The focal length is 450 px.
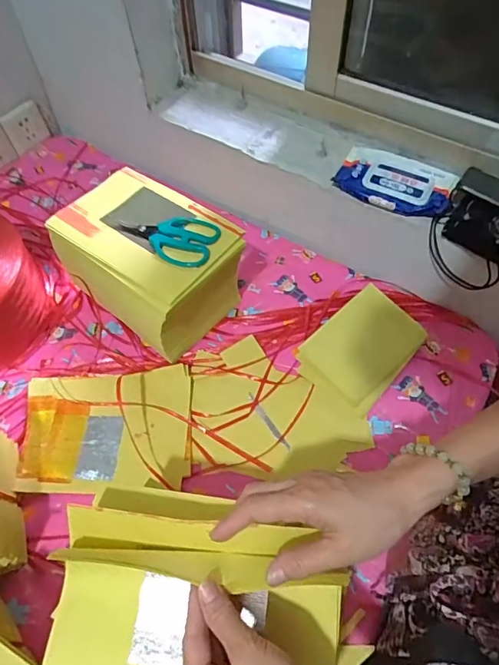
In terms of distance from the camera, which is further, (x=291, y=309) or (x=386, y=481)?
(x=291, y=309)

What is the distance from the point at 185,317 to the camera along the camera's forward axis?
64.4cm

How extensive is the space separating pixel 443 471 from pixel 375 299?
0.366m

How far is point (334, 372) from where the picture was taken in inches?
25.01

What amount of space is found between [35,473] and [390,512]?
1.556ft

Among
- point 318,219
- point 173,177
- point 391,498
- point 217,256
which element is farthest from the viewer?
point 173,177

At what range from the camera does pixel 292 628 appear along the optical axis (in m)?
0.367

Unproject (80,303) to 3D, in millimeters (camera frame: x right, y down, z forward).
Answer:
(-282, -48, 761)

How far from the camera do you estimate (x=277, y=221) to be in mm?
817

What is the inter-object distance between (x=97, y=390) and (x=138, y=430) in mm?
91

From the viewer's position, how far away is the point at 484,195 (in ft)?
1.995

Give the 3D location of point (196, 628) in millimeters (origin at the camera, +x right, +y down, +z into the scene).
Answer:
(-37, 211, 323)

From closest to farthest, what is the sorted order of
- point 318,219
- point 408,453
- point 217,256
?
point 408,453, point 217,256, point 318,219

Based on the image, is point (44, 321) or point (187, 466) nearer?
point (187, 466)

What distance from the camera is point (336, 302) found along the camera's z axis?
725 millimetres

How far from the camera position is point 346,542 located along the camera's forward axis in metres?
0.325

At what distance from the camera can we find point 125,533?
0.374 metres

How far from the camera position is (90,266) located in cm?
61.9

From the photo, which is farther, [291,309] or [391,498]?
[291,309]

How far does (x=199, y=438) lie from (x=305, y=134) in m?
0.521

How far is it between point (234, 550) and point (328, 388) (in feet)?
0.981

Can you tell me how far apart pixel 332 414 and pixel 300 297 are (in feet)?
0.692

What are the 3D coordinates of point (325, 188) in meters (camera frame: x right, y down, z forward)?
(0.117, -0.221, 0.696)
